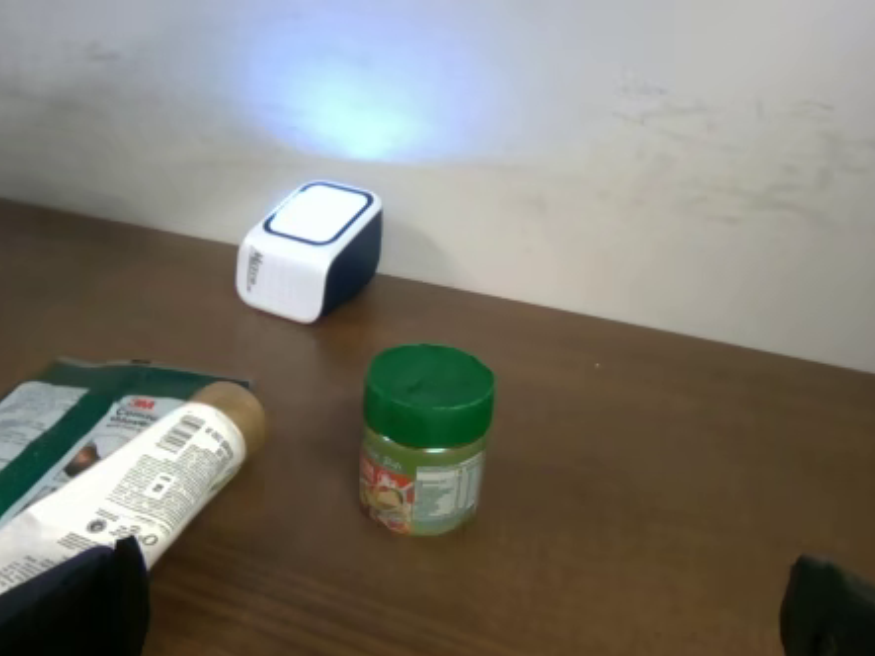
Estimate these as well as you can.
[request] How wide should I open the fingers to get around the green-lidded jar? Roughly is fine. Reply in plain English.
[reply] 6 cm, roughly.
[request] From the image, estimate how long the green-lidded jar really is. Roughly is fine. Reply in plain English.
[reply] About 10 cm, I think.
